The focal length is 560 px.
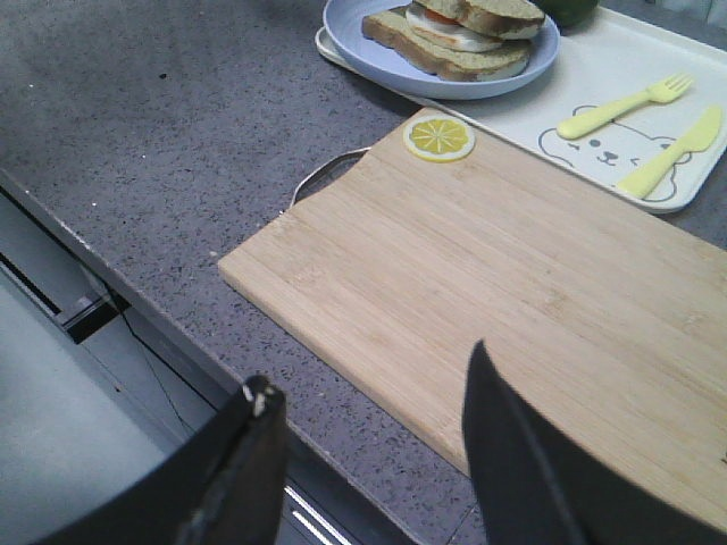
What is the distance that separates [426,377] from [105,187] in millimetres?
292

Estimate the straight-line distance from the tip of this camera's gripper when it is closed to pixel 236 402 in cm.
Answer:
3.2

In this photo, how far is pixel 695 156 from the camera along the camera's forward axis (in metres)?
0.470

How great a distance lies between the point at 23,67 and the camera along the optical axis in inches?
21.19

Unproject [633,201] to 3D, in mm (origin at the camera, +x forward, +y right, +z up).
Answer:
(421, 204, 43)

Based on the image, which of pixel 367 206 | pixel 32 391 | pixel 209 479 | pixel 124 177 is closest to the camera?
pixel 209 479

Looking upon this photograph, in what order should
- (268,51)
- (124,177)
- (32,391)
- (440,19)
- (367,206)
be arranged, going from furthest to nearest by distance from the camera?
(32,391) > (268,51) > (440,19) > (124,177) > (367,206)

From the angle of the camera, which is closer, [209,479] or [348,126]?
[209,479]

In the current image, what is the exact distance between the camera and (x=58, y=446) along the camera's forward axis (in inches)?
44.11

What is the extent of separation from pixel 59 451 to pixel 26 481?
74 millimetres

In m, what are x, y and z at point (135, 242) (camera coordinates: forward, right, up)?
(0.403, -0.161, 0.012)

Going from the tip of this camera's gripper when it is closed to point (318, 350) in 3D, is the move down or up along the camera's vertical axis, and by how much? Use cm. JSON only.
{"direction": "down", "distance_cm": 2.3}

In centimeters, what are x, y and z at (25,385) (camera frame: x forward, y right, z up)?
(120.2, -71.2, -26.9)

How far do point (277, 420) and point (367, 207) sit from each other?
1.047ft

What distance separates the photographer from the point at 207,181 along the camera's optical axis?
445mm

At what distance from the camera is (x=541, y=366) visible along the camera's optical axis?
0.327 metres

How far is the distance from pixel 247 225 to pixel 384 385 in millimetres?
169

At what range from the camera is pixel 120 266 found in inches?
15.33

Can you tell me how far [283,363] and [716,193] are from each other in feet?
1.201

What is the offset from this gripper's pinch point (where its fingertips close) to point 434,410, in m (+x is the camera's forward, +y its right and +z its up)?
(0.192, 0.038, -0.051)

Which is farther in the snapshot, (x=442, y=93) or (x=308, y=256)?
(x=442, y=93)

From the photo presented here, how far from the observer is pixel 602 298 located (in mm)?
359

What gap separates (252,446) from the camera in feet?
0.277

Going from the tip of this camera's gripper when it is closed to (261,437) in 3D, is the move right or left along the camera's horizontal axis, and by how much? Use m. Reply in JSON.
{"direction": "left", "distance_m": 0.018}

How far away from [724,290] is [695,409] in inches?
3.80

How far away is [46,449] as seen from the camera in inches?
44.03

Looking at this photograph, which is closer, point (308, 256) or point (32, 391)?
point (308, 256)
